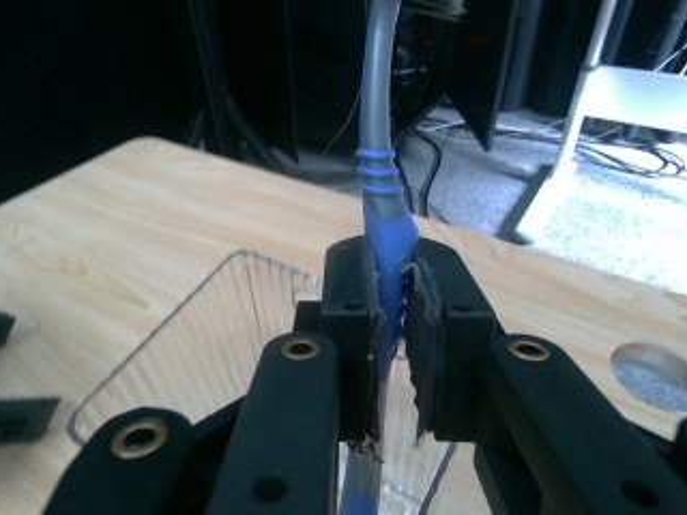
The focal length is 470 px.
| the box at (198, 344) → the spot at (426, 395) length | 124mm |
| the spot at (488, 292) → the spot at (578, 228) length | 1204mm |
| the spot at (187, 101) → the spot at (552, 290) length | 1233mm |
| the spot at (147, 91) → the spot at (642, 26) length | 1528mm |
